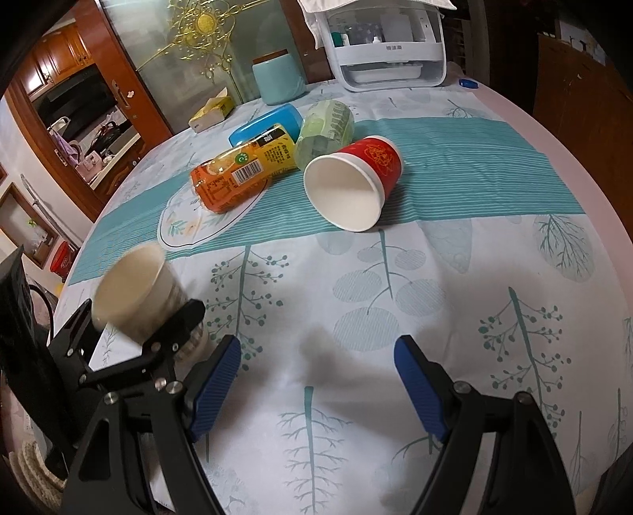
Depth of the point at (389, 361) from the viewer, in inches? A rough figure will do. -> 6 inches.
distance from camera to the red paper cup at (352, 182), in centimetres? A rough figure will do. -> 18 centimetres.
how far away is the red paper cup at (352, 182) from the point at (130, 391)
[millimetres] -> 206 millimetres.
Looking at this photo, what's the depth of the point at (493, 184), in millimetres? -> 198 millimetres.
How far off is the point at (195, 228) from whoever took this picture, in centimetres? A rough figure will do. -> 28 centimetres.
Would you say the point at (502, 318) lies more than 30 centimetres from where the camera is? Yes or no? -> No.
